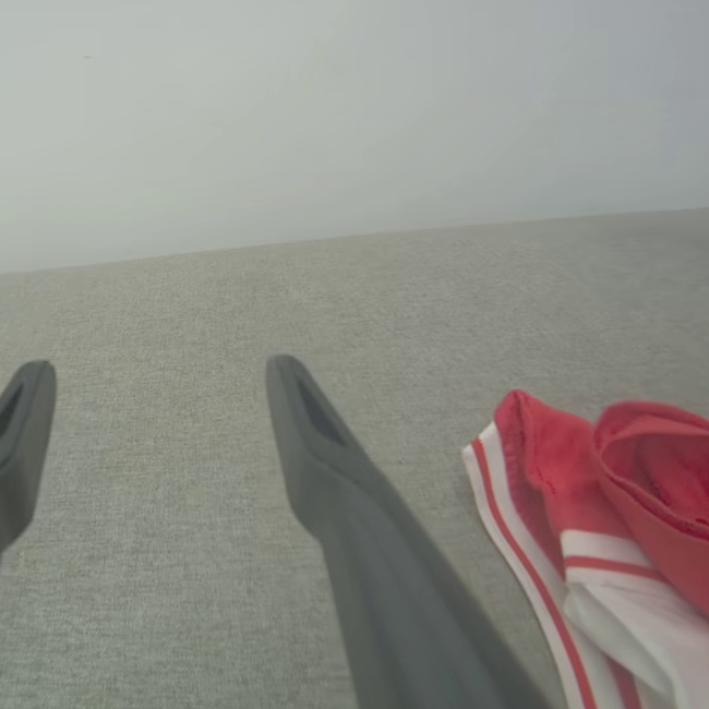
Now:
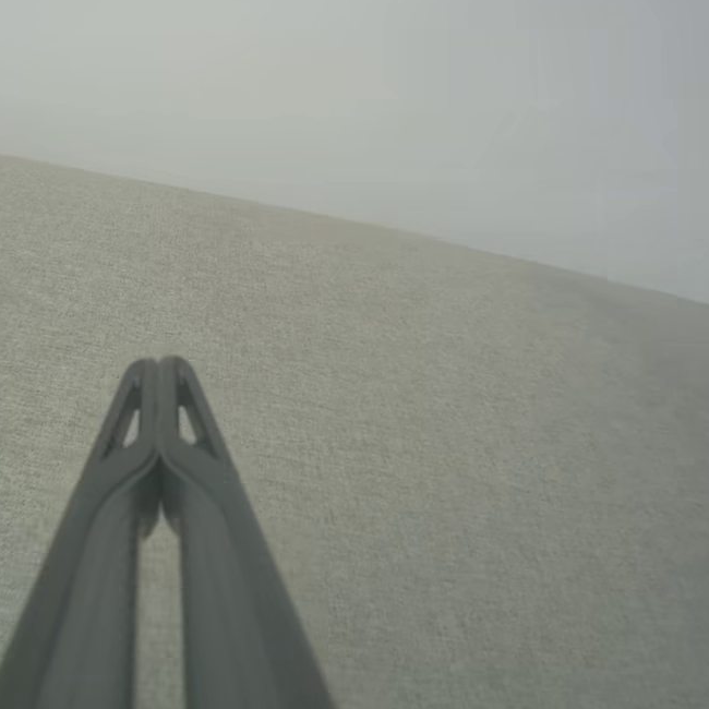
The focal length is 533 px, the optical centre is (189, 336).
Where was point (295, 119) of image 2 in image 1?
[304, 148]
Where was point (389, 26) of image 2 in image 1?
[371, 30]
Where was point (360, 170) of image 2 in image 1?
[387, 176]
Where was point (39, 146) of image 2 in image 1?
[71, 249]
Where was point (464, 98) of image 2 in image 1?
[473, 72]
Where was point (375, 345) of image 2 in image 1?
[445, 371]
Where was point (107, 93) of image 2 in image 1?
[118, 182]
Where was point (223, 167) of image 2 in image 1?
[247, 215]
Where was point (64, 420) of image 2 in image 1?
[127, 548]
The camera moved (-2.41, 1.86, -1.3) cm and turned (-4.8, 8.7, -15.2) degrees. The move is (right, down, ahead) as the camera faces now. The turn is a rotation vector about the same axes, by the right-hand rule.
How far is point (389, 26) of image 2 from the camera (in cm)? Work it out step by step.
Match in image 1: (371, 30)
Lens distortion: small
Without the rotation = (371, 30) rotated by (4.8, -8.7, 15.2) degrees = (370, 35)
Parallax in x = 370 − 389 = -19 px
Pixels from centre = 370 − 189 = 181 px
Depth = (focal length × move right − pixels from centre × move ahead) ÷ parallax = (533 × (-2.41) − 181 × (-1.3)) ÷ (-19) = (-1284.53 − (-235.3)) ÷ (-19) = -1049.23 ÷ (-19) = 55.2 cm
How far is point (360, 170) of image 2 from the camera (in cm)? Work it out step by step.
Match in image 1: (387, 176)
Lens distortion: small
Without the rotation = (387, 176) rotated by (4.8, -8.7, 15.2) degrees = (343, 182)
Parallax in x = 343 − 360 = -17 px
Pixels from centre = 343 − 189 = 154 px
Depth = (focal length × move right − pixels from centre × move ahead) ÷ parallax = (533 × (-2.41) − 154 × (-1.3)) ÷ (-17) = (-1284.53 − (-200.2)) ÷ (-17) = -1084.33 ÷ (-17) = 63.8 cm
